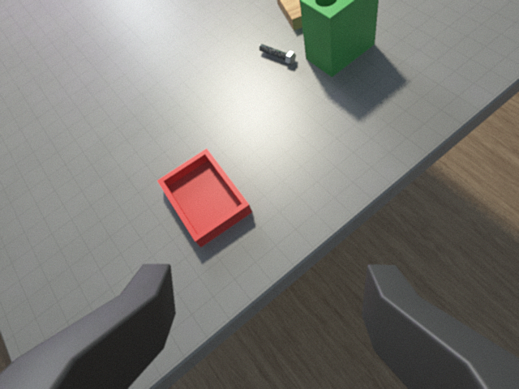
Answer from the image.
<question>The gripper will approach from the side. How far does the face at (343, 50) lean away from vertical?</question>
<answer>0°</answer>
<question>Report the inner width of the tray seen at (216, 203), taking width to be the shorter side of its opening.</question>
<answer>0.047 meters</answer>
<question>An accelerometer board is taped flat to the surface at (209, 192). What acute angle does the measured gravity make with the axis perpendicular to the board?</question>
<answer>0°</answer>
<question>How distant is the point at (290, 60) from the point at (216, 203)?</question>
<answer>0.179 meters</answer>
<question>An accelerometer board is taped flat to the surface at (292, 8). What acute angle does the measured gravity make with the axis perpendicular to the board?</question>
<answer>1°</answer>
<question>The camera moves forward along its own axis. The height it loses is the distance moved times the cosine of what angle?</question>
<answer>30°</answer>
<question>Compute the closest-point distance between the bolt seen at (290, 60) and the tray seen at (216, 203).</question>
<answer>0.134 meters</answer>
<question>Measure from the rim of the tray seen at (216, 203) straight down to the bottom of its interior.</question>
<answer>0.011 meters</answer>
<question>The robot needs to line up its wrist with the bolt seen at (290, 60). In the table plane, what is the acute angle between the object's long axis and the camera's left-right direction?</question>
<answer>36°</answer>
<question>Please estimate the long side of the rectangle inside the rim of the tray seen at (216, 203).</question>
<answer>0.068 meters</answer>
